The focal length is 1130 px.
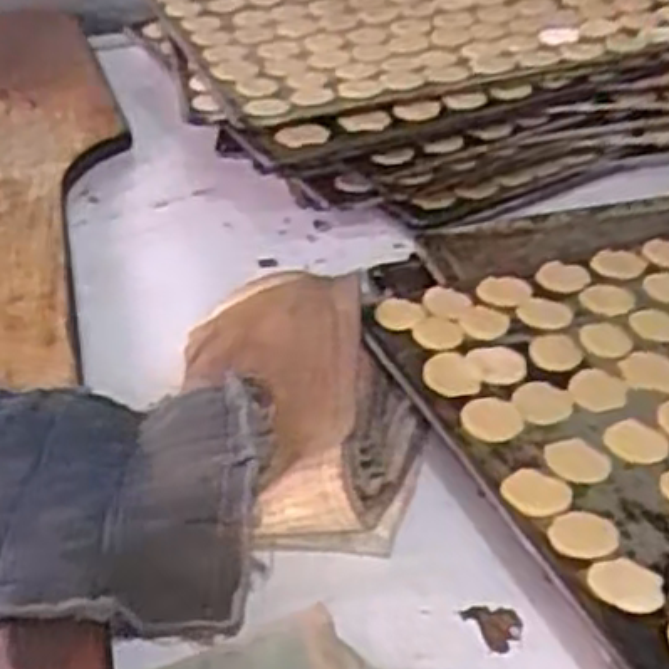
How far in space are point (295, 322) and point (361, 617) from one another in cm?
20.4

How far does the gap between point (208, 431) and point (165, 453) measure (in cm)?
2.6

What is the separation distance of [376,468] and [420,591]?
68mm

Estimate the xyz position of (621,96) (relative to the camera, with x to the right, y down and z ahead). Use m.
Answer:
(0.223, -0.185, 0.894)

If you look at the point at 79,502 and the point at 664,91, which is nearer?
the point at 79,502

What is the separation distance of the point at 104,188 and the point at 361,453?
446mm

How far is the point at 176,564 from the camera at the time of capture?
0.527 metres

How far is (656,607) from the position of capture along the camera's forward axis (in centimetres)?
48.7

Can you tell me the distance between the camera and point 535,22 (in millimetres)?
975

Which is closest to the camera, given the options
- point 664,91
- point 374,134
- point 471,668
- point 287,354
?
point 471,668

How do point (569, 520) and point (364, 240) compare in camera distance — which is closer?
point (569, 520)

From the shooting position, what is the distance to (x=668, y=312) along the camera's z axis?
68.8 centimetres

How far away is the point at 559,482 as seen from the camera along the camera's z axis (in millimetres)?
557

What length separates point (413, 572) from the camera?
0.563 metres

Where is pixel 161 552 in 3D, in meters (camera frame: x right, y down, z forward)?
(-0.082, 0.103, 0.530)

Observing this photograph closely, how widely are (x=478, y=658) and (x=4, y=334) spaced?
0.377 metres

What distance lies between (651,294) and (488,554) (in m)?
0.228

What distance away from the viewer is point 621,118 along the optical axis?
0.895m

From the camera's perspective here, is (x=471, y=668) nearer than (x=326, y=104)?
Yes

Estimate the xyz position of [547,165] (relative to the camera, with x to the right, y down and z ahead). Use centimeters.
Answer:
(16.4, -13.0, 88.1)

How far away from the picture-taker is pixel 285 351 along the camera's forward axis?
66.4 centimetres

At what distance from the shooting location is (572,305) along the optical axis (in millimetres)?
692

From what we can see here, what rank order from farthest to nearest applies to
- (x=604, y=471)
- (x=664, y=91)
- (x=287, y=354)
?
1. (x=664, y=91)
2. (x=287, y=354)
3. (x=604, y=471)
